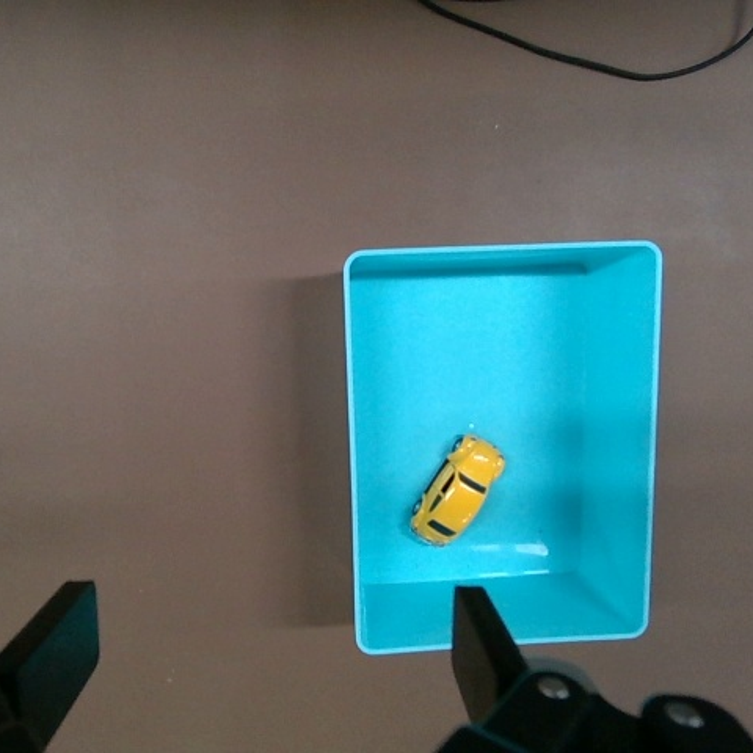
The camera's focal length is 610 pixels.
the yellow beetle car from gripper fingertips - 40.5 cm.
